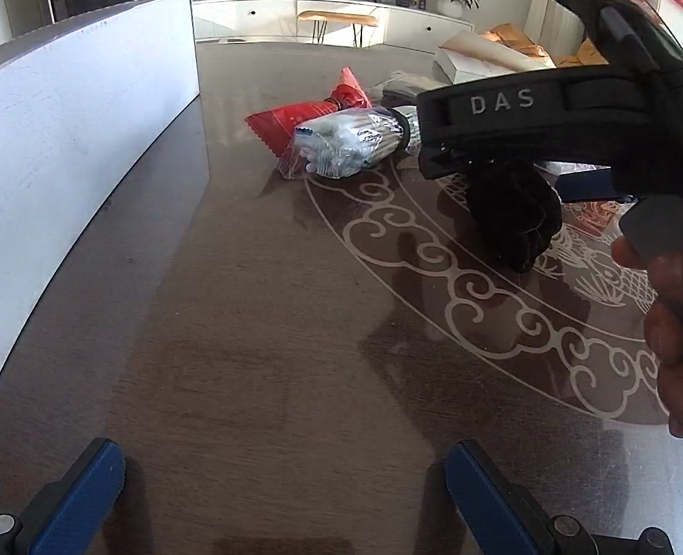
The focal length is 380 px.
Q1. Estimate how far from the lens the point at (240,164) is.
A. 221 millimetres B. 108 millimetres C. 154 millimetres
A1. A.

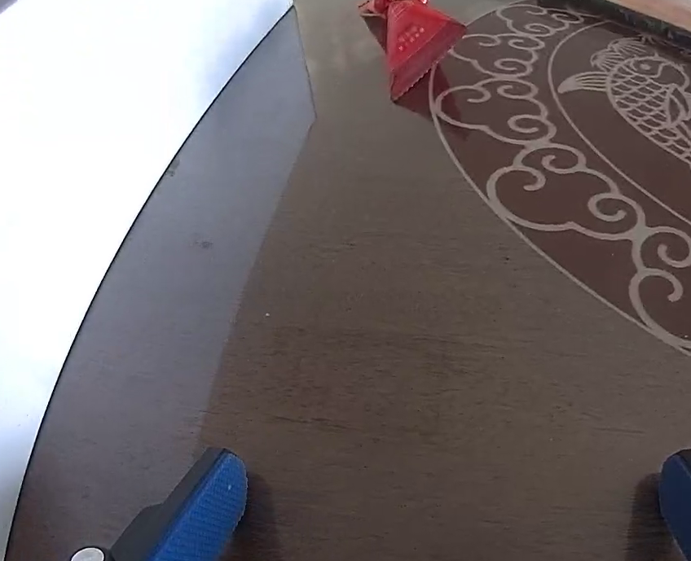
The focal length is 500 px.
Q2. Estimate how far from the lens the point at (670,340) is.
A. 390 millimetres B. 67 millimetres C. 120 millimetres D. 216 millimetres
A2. C.

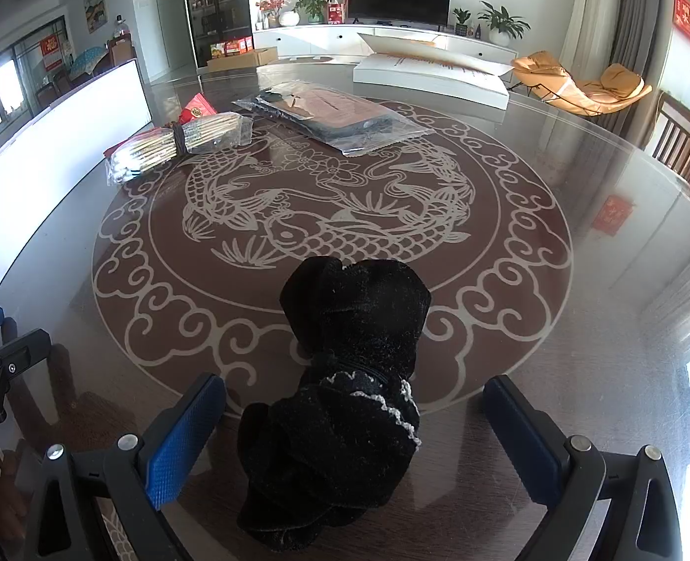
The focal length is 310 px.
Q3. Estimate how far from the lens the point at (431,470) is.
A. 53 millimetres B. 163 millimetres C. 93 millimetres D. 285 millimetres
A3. C.

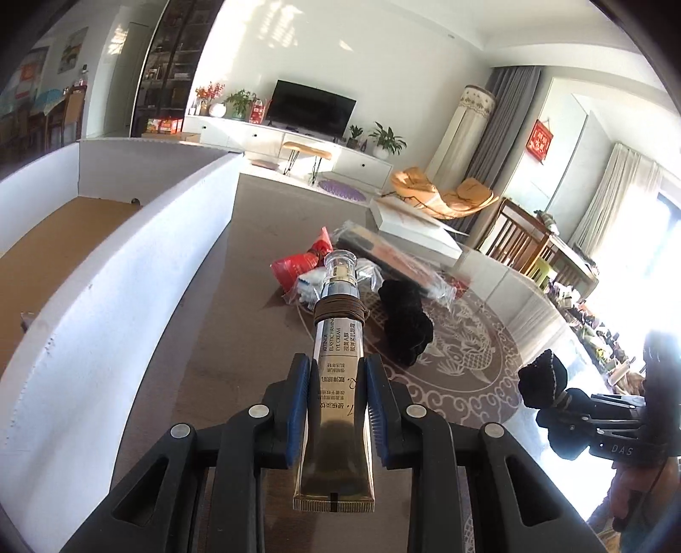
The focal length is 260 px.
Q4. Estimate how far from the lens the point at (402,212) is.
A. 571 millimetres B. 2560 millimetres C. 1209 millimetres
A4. A.

